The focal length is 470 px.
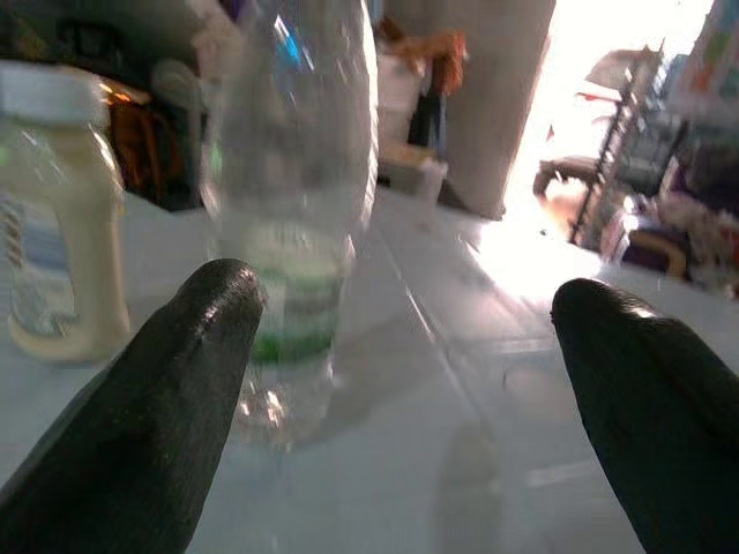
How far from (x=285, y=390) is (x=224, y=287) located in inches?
4.40

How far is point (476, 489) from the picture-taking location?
0.211 m

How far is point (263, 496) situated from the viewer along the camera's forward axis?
0.617 ft

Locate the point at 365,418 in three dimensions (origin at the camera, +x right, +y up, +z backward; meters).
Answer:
(-0.002, -0.076, -0.241)

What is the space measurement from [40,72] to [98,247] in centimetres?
7.5

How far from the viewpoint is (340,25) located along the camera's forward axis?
0.165m

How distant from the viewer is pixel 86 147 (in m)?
0.202

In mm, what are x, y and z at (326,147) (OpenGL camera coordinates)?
(-15, 42, -160)

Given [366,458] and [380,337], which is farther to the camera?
[380,337]

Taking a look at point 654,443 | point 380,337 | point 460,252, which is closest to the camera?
point 654,443

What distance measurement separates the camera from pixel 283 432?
20.5 centimetres

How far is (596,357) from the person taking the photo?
0.274 ft

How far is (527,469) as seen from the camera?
229 mm

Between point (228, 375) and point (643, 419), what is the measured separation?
68 mm

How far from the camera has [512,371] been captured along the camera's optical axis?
1.020 feet

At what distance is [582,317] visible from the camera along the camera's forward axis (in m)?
0.090

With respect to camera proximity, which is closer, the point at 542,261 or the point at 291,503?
the point at 291,503

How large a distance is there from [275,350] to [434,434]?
107 mm

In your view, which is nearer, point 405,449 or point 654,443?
point 654,443

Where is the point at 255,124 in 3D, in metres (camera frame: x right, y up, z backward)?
(-0.037, 0.048, -0.153)

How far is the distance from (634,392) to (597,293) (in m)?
0.022

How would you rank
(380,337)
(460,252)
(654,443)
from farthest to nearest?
(460,252), (380,337), (654,443)

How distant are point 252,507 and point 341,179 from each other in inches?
5.16
